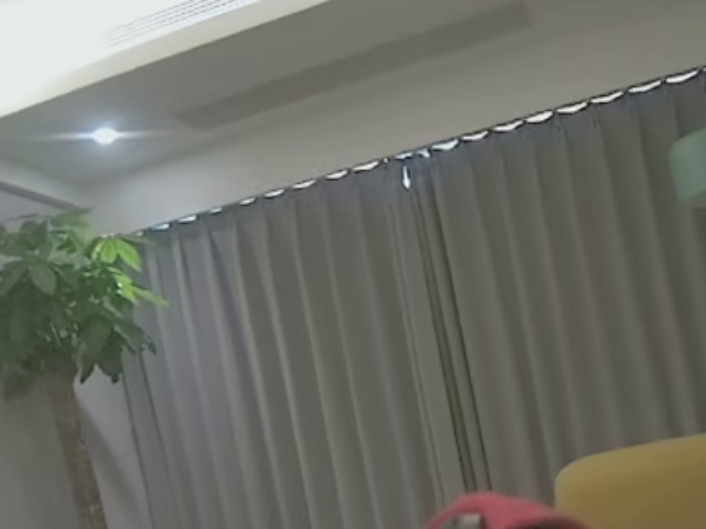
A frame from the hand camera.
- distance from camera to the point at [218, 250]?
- 4356 mm
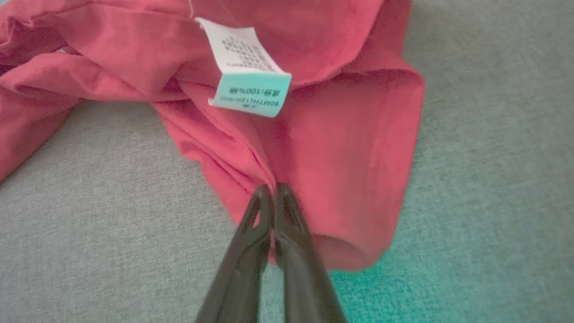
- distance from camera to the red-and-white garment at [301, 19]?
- 118 mm
